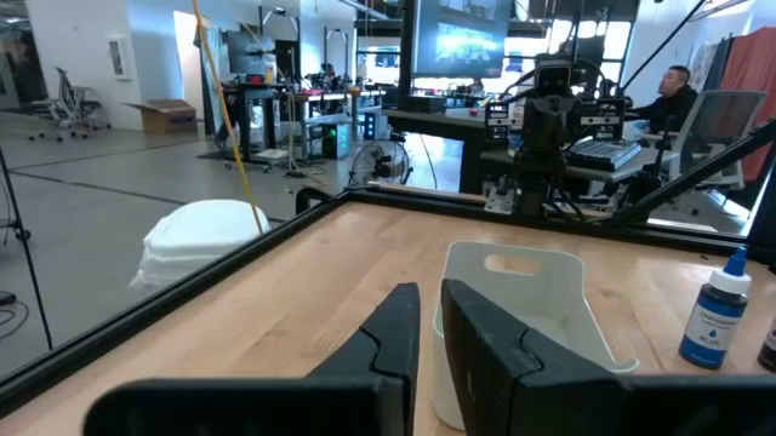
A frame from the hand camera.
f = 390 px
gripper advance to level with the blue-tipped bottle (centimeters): 21.3
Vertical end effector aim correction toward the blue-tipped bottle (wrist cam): down
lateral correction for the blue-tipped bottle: right
